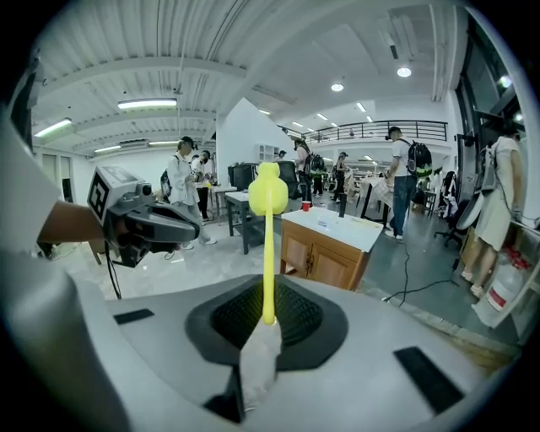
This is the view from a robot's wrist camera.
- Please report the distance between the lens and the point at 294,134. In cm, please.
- Roughly 597.8 cm from the viewpoint.
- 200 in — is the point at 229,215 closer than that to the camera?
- yep
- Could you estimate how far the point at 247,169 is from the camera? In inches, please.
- Maybe 119.3 in.
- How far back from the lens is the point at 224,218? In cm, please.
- I'd say 300.1 cm.
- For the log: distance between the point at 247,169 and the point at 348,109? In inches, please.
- I get 233.5 in.
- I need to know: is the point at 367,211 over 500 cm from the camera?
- nope
